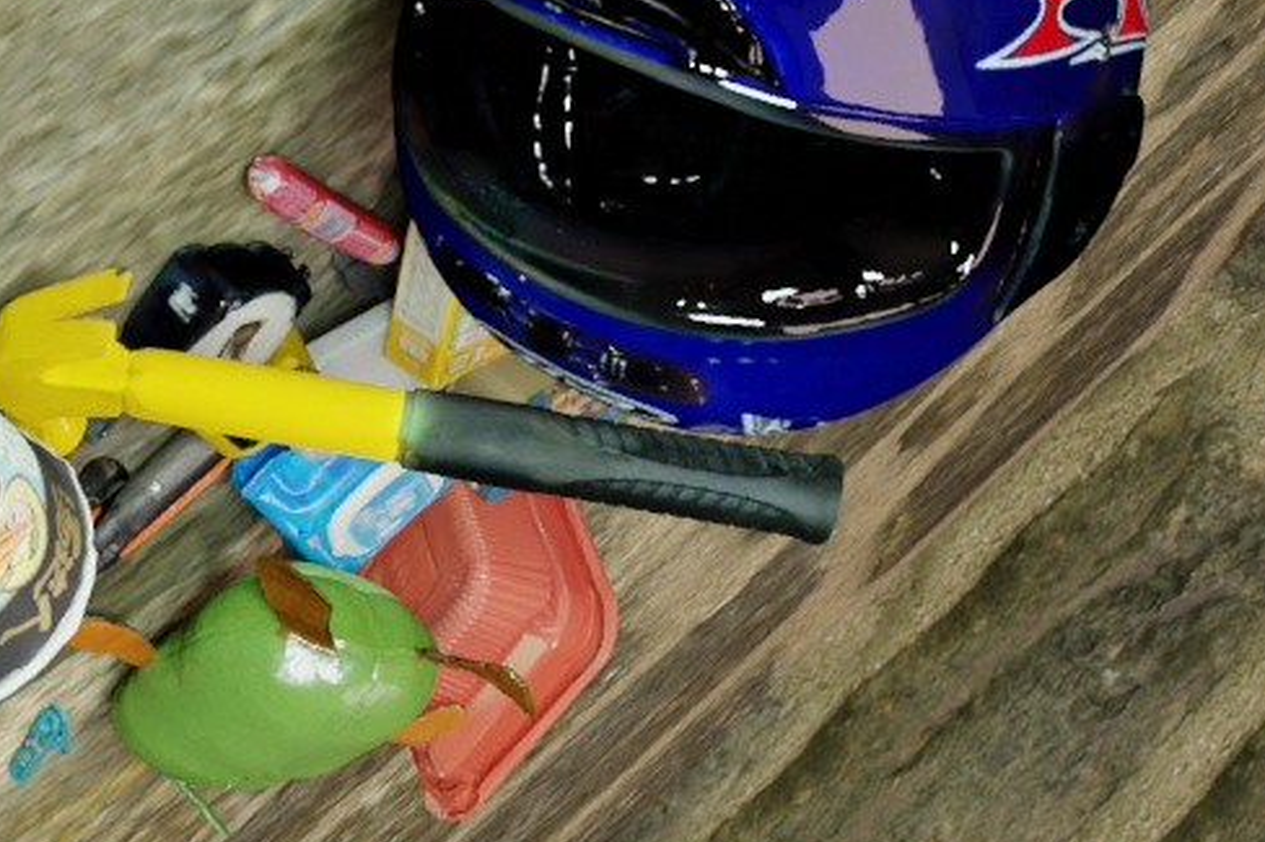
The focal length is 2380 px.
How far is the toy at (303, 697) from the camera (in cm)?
112.3
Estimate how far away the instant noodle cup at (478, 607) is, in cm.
125.1
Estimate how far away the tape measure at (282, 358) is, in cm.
96.0
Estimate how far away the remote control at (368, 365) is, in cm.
103.7
